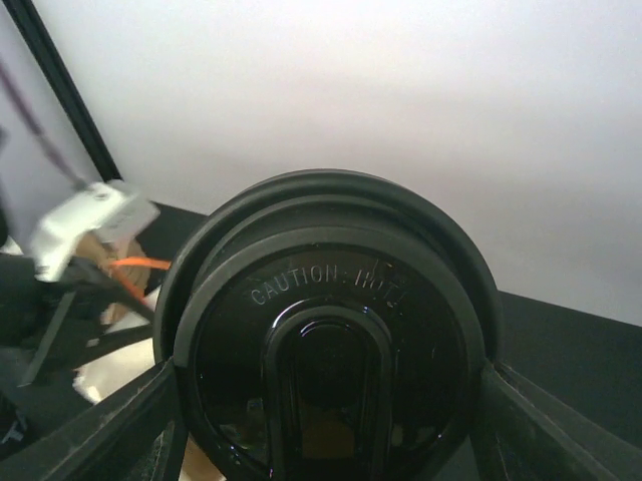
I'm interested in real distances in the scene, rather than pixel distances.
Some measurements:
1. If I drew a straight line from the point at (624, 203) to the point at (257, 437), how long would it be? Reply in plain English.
Estimated: 53.8cm.
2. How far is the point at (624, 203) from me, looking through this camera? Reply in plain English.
Around 46.4cm.
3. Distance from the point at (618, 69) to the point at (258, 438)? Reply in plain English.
Around 46.2cm, point to point.
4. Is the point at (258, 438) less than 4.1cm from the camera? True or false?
False.
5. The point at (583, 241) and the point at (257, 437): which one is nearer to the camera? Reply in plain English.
Closer: the point at (257, 437)
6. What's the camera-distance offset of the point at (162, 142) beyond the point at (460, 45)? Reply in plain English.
It's 31.0cm deeper.
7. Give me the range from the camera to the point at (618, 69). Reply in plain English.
I'd estimate 37.2cm.
